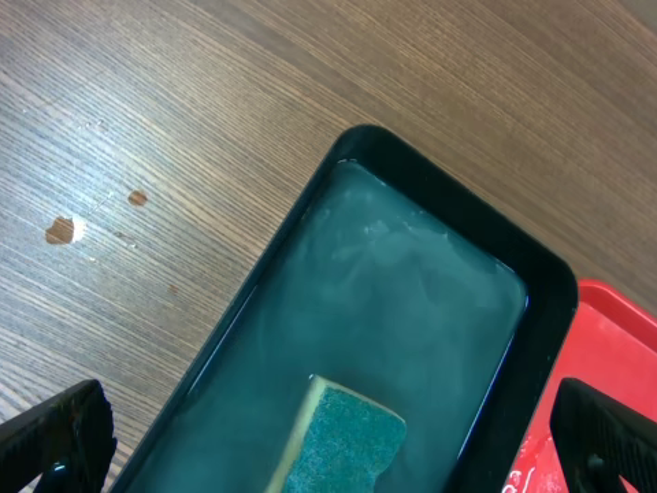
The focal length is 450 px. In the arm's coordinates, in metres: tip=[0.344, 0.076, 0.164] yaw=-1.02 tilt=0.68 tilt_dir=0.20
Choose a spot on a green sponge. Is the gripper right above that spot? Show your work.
Green sponge: pixel (348, 432)
Going straight down, the gripper lands at: (252, 355)
Error right in the picture ≈ 0.051 m
Error up in the picture ≈ -0.039 m
Picture right, in the arm's axes = (cos(yaw), sin(yaw)) = (cos(-1.02), sin(-1.02)) = (0.523, -0.852)
Picture up, in the arm's axes = (-sin(yaw), cos(yaw)) = (0.852, 0.523)
Move = error right × picture right + error up × picture up = 0.051 × (0.523, -0.852) + (-0.039) × (0.852, 0.523) = (-0.007, -0.064) m
Target = tip + move = (0.344, 0.076) + (-0.007, -0.064) = (0.337, 0.012) m
Distance to move = √((-0.007)² + (-0.064)²) = 0.064 m
Lined up (within 0.02 m)? 0.064 ≥ 0.02, so no
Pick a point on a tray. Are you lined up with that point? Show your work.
Tray: pixel (624, 354)
Going straight down, the gripper lands at: (252, 355)
Error right in the picture ≈ 0.278 m
Error up in the picture ≈ -0.003 m
Picture right, in the arm's axes = (cos(yaw), sin(yaw)) = (cos(-1.02), sin(-1.02)) = (0.523, -0.852)
Picture up, in the arm's axes = (-sin(yaw), cos(yaw)) = (0.852, 0.523)
Move = error right × picture right + error up × picture up = 0.278 × (0.523, -0.852) + (-0.003) × (0.852, 0.523) = (0.143, -0.238) m
Target = tip + move = (0.344, 0.076) + (0.143, -0.238) = (0.487, -0.162) m
Distance to move = √(0.143² + (-0.238)²) = 0.278 m
Lined up (within 0.02 m)? 0.278 ≥ 0.02, so no
